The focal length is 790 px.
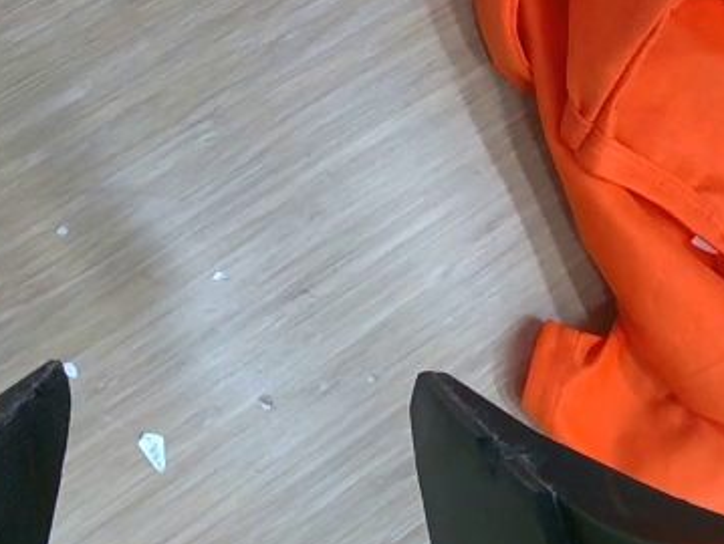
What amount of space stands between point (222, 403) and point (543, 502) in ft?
0.748

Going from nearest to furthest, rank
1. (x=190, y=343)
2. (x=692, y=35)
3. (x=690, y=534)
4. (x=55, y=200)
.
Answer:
(x=690, y=534) < (x=55, y=200) < (x=190, y=343) < (x=692, y=35)

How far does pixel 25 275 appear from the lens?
27.1 centimetres

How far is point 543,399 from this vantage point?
33.7cm

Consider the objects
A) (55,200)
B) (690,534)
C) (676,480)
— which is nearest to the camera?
(690,534)

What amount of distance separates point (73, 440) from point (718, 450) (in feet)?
0.856

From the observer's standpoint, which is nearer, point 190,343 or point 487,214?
point 190,343

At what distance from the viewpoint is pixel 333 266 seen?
315 millimetres

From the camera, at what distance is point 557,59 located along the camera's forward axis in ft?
1.023

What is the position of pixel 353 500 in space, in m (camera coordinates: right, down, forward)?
(-0.004, 0.094, 0.327)

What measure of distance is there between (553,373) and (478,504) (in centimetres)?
23.4

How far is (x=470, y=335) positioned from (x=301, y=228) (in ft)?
0.286

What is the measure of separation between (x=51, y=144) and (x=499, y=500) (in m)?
0.224

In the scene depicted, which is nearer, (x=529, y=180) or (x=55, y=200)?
(x=55, y=200)

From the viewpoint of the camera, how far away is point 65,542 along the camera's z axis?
28.4cm

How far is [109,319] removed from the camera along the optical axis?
284mm

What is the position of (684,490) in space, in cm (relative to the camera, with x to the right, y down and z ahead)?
(13.5, 9.2, 34.9)

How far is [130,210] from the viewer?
283mm

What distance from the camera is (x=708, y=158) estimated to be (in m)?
0.337

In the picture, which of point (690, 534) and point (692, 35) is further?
point (692, 35)

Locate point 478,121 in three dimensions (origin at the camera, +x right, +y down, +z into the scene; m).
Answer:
(0.047, -0.061, 0.333)

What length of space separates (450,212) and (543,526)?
250 millimetres

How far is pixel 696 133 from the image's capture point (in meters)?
0.332
